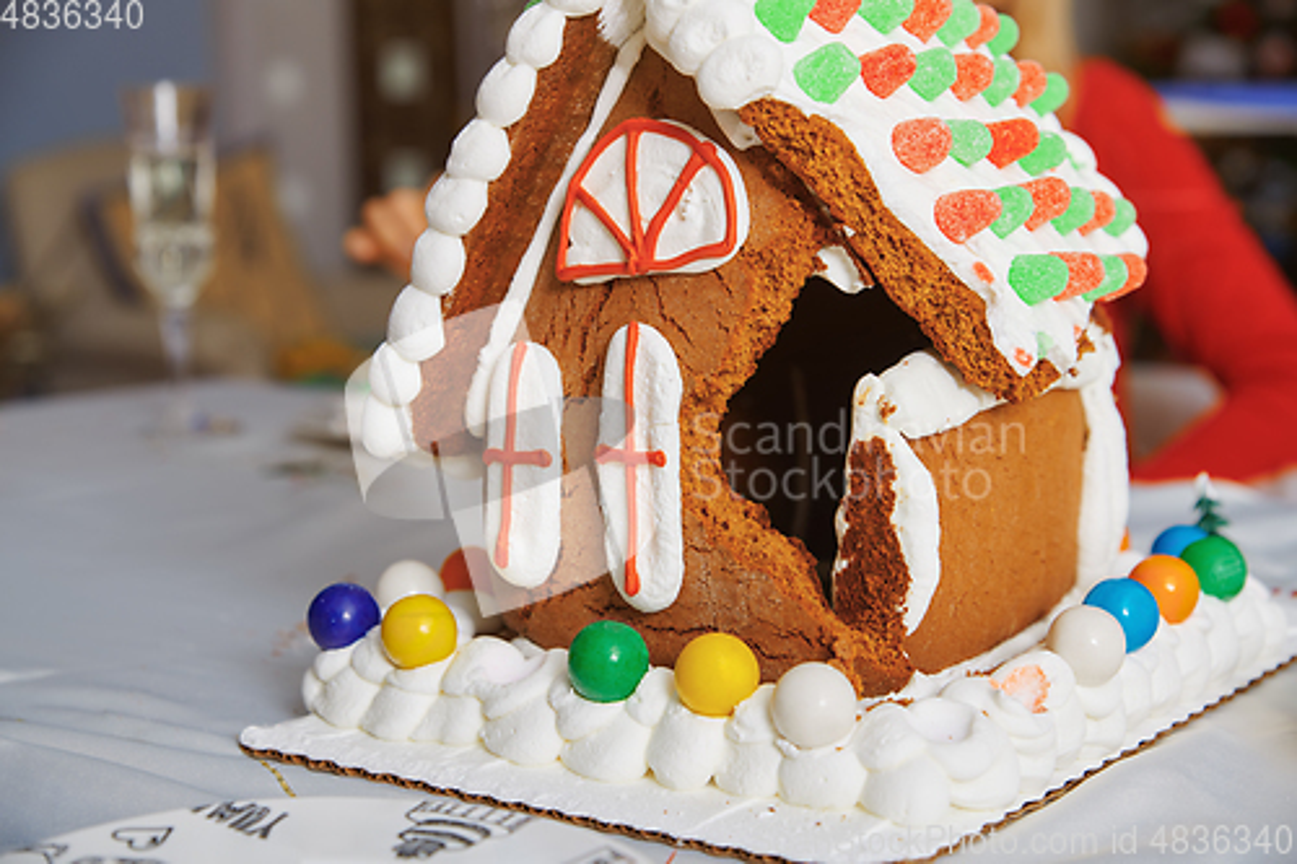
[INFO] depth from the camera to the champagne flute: 117.1 cm
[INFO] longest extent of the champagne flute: 21.5 cm
